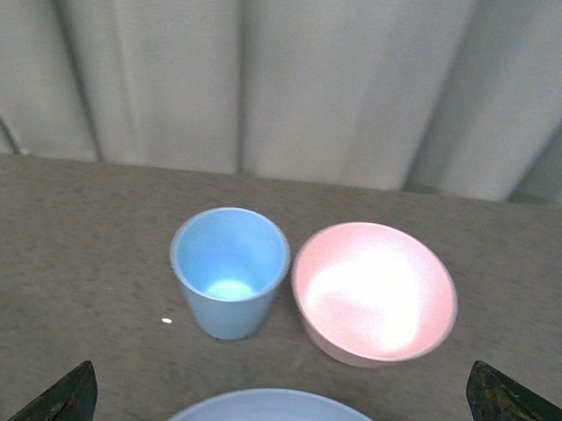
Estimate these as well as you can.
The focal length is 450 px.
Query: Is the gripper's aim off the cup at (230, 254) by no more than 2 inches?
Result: no
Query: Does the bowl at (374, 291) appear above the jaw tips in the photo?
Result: yes
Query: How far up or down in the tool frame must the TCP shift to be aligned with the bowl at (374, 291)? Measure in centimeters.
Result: down: 13.6 centimeters
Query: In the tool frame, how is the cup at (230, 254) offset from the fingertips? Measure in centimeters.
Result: left: 1.2 centimeters, down: 9.5 centimeters and forward: 23.5 centimeters
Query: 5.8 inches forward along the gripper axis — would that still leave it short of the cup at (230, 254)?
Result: yes
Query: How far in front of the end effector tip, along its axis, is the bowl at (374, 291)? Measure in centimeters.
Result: 24.6 centimeters
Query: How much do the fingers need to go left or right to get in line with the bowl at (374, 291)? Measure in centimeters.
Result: right: 10.9 centimeters
